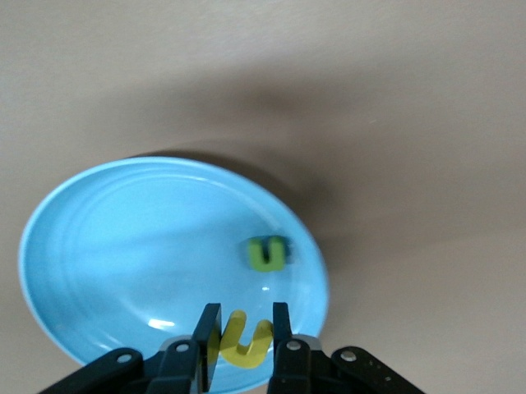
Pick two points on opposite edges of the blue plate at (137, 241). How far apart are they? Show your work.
Actual size ≈ 18.6 cm
Opposite edges: (20, 273), (311, 235)
Size in the image = √((311 − 20)² + (273 − 235)²) = 293 px
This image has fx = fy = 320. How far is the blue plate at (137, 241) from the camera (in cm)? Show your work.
Distance from the camera = focal length × actual size ÷ size in the image = 320 × 18.6 ÷ 293 = 20.3 cm
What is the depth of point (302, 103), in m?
0.18
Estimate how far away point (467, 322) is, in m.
0.25
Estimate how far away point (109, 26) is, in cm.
16.8
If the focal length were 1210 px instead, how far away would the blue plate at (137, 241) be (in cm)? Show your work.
Distance from the camera = focal length × actual size ÷ size in the image = 1210 × 18.6 ÷ 293 = 76.8 cm
